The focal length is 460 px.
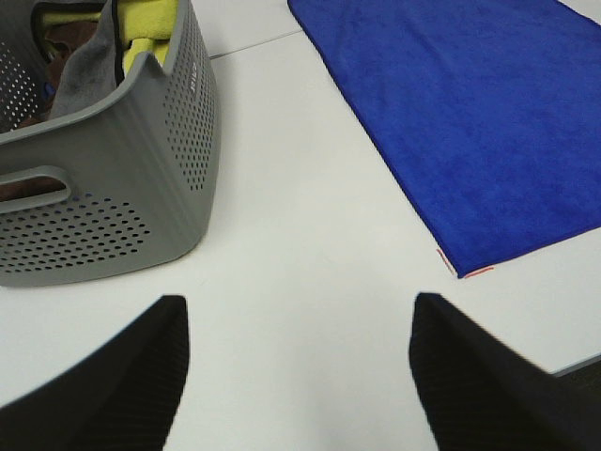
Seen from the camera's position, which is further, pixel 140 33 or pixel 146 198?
pixel 140 33

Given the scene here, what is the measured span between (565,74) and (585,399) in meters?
0.555

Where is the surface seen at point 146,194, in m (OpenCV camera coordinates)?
(-0.124, -0.009, 0.378)

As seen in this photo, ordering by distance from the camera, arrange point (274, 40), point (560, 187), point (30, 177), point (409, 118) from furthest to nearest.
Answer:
point (274, 40)
point (409, 118)
point (560, 187)
point (30, 177)

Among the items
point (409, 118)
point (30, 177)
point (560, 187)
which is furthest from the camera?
point (409, 118)

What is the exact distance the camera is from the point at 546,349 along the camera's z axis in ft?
1.145

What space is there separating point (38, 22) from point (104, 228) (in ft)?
1.004

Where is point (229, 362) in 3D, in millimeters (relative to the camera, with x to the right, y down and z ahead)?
(-57, 130, 386)

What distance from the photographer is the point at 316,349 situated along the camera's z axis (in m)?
0.379

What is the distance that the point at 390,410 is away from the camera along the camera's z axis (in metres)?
0.341

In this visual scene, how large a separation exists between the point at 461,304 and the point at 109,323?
313mm

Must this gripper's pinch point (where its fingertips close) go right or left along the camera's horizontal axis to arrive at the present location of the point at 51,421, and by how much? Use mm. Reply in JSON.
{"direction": "left", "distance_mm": 35}

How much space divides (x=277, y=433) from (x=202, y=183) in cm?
24.4

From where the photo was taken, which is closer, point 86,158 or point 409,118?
point 86,158

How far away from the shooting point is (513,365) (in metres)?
0.083

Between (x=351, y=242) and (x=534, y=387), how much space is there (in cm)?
36.4

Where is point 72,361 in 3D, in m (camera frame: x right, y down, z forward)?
(-0.199, 0.138, 0.412)

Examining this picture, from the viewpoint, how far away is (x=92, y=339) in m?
0.422

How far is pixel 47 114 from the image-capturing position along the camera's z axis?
0.547m

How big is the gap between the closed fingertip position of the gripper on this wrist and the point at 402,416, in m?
0.259

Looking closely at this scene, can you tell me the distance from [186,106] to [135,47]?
3.66 inches

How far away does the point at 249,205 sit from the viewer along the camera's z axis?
0.494 metres

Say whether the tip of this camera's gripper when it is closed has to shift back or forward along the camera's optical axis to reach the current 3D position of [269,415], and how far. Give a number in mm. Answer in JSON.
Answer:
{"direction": "forward", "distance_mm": 232}

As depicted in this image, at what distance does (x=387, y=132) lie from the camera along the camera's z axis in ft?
1.720

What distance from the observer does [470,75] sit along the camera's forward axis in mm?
558

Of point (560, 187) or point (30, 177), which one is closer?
point (30, 177)

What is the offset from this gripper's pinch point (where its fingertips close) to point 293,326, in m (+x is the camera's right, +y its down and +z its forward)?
(-0.005, 0.072, 0.275)
